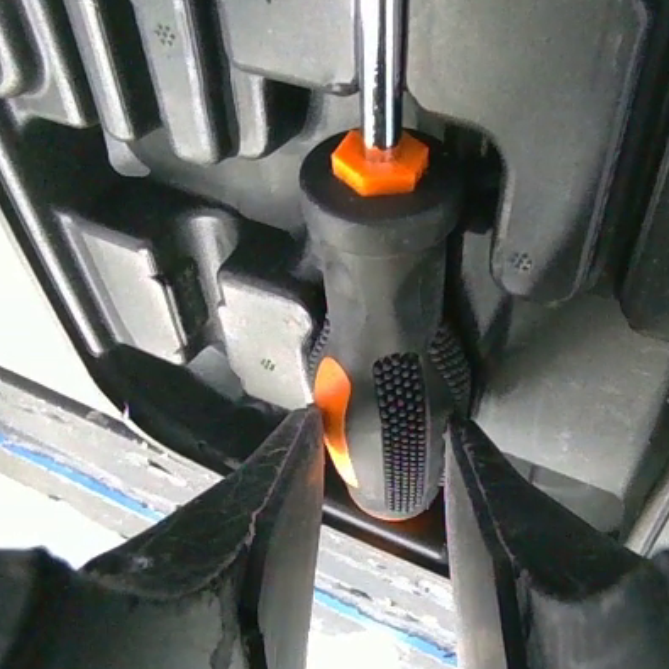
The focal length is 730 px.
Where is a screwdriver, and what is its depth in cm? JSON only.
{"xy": [378, 173], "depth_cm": 10.3}
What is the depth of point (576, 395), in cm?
12.7
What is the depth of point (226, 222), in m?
0.138
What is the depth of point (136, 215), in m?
0.142
